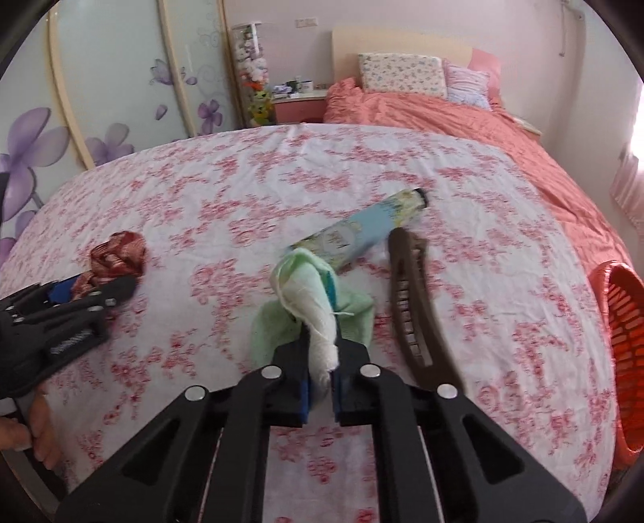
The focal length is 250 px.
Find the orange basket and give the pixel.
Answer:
(620, 322)

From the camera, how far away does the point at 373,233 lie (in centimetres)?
16.0

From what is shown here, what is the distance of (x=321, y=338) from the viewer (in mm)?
89

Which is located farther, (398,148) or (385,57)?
(385,57)

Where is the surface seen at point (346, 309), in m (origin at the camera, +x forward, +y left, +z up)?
(0.125, -0.013, -0.024)

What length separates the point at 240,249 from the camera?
0.578 feet

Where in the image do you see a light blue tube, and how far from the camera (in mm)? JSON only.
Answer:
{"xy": [362, 229], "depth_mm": 162}

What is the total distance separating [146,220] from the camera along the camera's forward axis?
214mm

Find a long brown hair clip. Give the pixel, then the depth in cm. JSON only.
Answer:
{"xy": [411, 306], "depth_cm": 12.8}

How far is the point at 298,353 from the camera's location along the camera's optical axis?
0.09 meters

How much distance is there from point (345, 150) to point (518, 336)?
256 millimetres

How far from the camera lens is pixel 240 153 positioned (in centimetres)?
28.9

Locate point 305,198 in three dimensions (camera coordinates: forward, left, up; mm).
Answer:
(211, 14, 55)

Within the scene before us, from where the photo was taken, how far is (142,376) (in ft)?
0.37

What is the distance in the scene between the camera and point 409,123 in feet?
3.40

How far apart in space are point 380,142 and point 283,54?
2.03m

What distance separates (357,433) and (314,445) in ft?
0.07

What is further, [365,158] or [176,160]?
[176,160]

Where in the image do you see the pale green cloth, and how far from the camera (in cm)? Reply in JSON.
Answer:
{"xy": [310, 306], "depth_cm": 10.0}

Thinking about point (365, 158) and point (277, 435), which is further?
point (365, 158)

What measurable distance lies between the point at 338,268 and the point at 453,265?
0.269 feet
